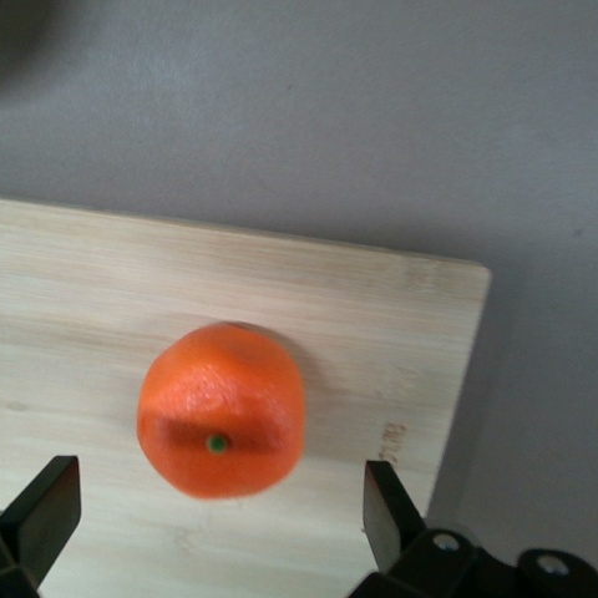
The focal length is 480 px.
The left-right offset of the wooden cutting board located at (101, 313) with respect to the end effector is 2.5 in left.
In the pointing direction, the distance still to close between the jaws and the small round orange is 0.9 in.
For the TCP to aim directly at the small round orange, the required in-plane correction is 0.1 in left and 0.8 in up.
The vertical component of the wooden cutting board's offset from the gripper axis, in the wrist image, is 2.0 in up.
